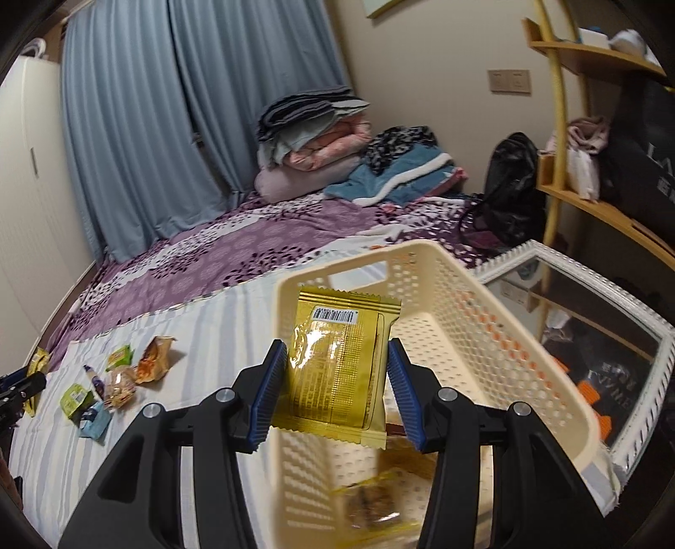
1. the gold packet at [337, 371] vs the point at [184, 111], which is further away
The point at [184, 111]
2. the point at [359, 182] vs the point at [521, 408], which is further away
The point at [359, 182]
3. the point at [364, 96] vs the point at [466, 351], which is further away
The point at [364, 96]
